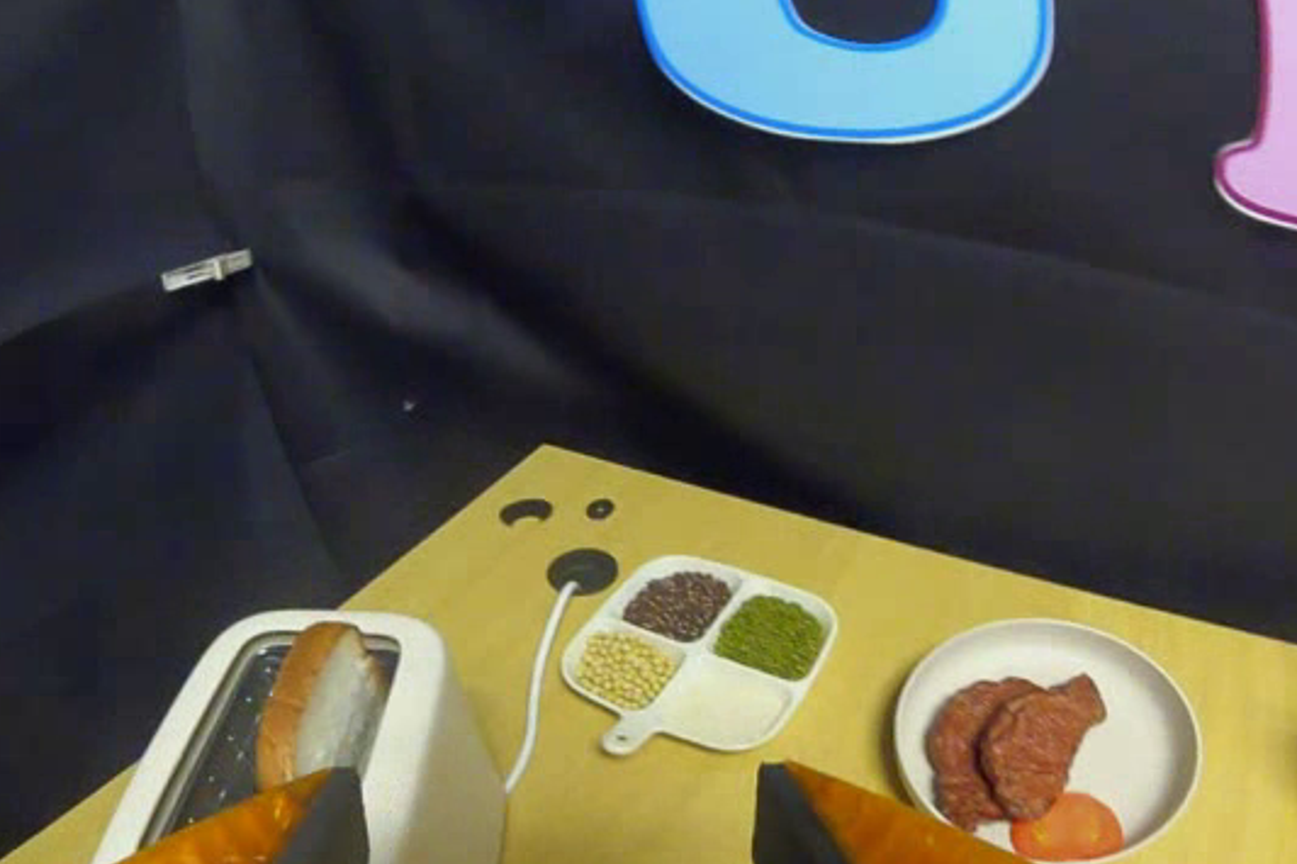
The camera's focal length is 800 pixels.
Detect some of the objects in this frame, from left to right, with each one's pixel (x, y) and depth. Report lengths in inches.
- bread slice: [324, 694], 10.2 in
- white divided dish: [711, 702], 18.1 in
- brown meat patty: [964, 797], 14.5 in
- brown meat patty: [1028, 745], 14.7 in
- tomato slice: [1079, 826], 13.2 in

